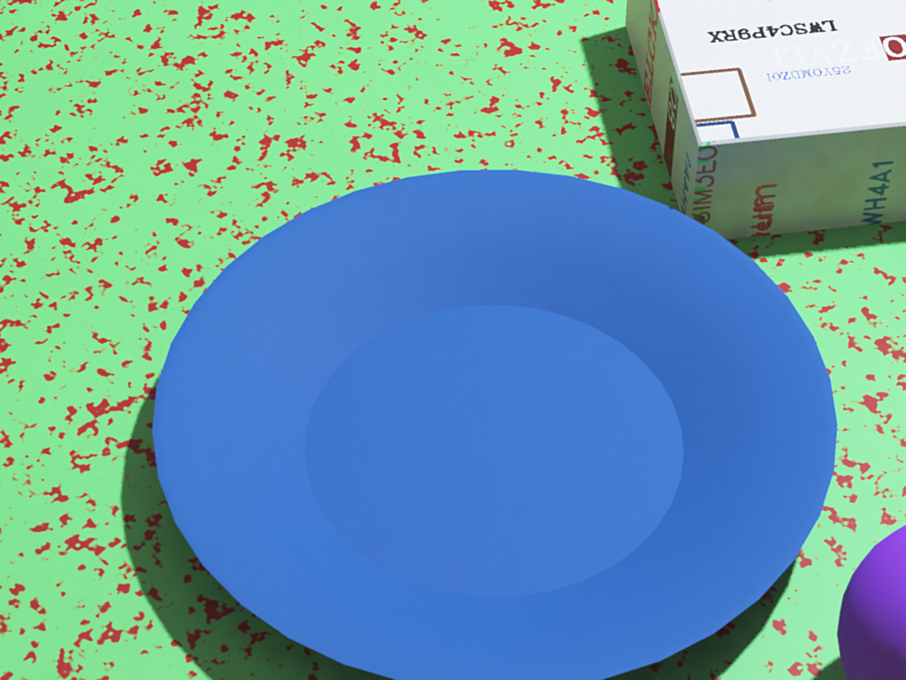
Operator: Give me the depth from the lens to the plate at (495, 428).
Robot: 24.3 in
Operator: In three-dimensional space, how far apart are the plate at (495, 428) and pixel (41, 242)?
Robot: 5.8 in
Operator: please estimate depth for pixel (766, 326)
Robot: 24.6 in
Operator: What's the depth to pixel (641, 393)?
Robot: 24.6 in
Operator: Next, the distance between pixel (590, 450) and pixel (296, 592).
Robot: 3.6 in
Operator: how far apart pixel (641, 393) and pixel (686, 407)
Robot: 0.5 in
